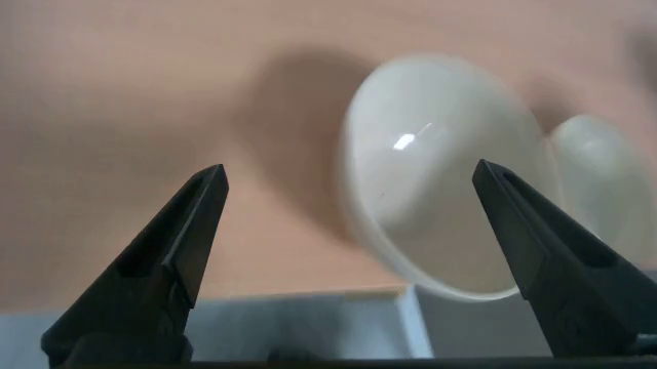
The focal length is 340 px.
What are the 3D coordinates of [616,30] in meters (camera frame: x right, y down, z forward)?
(0.484, -0.267, 0.555)

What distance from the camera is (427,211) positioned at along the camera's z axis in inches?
9.56

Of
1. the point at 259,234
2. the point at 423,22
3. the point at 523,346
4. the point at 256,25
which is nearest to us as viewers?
the point at 259,234

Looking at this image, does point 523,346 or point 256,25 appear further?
point 523,346

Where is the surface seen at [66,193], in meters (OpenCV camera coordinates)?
(-0.134, 0.002, 0.172)

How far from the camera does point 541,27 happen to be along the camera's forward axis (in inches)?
17.70

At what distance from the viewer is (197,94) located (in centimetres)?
22.0

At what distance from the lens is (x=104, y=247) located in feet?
0.555

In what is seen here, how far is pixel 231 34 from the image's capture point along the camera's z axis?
0.813 ft

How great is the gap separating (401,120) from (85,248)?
0.198 meters

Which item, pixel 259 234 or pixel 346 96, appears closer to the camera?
pixel 259 234

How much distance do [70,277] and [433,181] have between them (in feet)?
0.736

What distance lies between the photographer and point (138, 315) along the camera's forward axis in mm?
68

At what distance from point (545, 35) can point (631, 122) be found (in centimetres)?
16.5

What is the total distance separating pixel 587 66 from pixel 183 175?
54.1 centimetres

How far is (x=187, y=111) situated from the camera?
0.698 ft

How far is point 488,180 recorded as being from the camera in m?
0.115

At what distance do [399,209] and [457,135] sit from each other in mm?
67

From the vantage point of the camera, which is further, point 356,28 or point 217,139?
point 356,28

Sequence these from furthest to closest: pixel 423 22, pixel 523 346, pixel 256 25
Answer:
pixel 523 346 → pixel 423 22 → pixel 256 25

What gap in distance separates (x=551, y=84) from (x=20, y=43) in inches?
19.40

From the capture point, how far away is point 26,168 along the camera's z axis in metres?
0.169

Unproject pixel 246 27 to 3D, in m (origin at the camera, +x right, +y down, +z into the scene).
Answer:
(-0.061, -0.125, 0.256)
